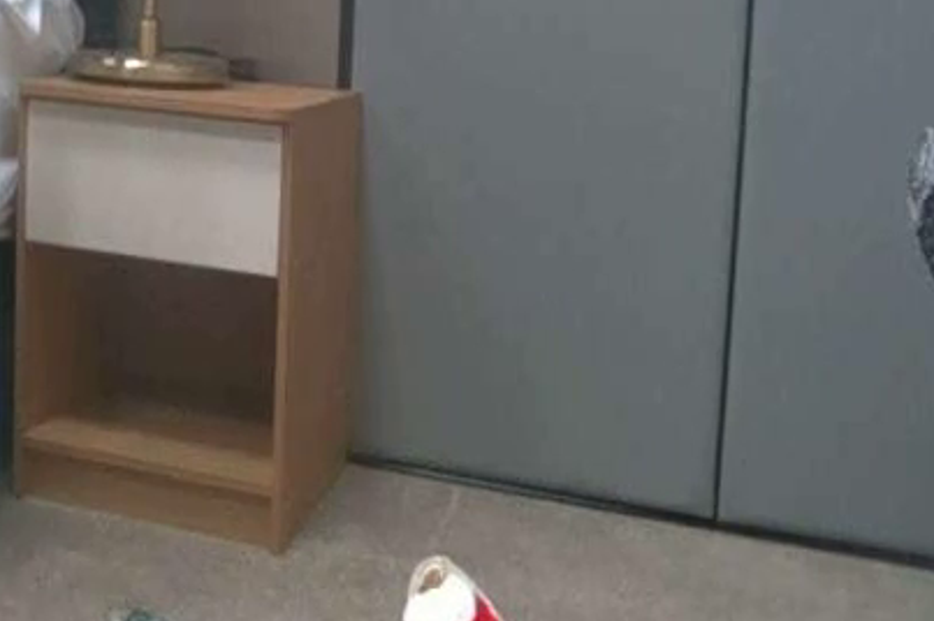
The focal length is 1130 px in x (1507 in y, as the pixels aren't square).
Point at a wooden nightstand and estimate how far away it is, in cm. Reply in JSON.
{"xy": [184, 216], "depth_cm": 134.2}
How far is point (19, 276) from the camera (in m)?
1.429
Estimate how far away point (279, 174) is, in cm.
130.4
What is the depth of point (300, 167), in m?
1.355
